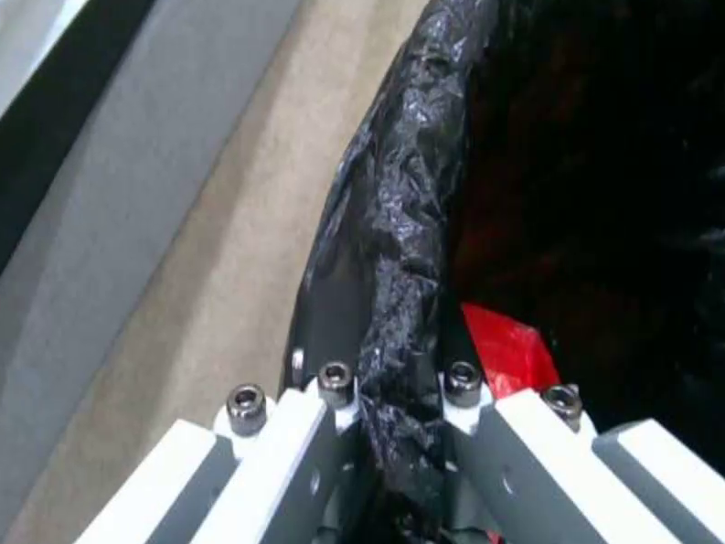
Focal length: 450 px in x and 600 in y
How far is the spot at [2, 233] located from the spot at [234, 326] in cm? 23.2 centimetres
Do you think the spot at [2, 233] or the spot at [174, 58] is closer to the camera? the spot at [2, 233]
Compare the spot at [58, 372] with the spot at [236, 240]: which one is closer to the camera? the spot at [58, 372]
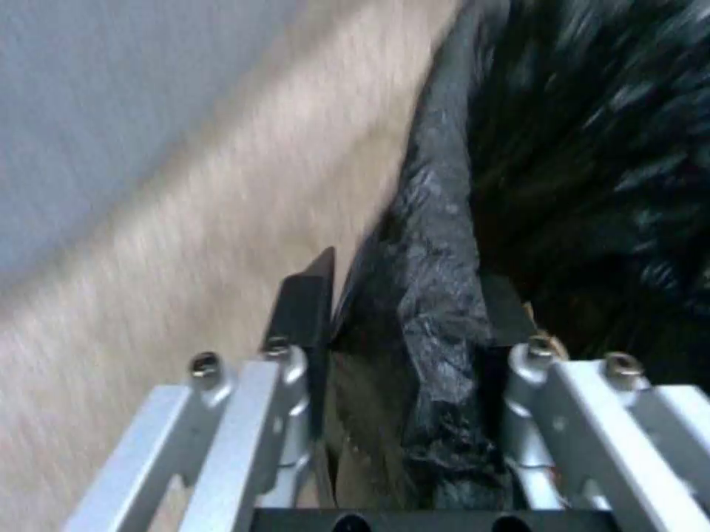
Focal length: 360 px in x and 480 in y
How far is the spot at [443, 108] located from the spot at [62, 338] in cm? 34.2 centimetres
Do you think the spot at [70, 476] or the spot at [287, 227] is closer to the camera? the spot at [70, 476]
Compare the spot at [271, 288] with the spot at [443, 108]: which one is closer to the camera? the spot at [443, 108]
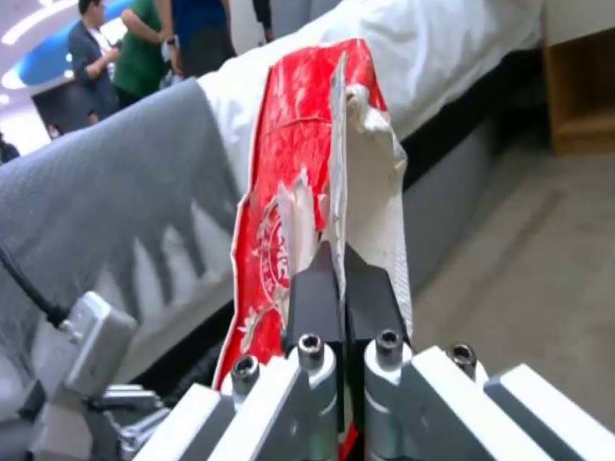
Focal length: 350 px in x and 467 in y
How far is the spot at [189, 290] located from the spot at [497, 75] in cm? 100.7 centimetres
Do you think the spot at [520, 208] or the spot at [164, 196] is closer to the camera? the spot at [164, 196]
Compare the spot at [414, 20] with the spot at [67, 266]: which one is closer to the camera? the spot at [67, 266]
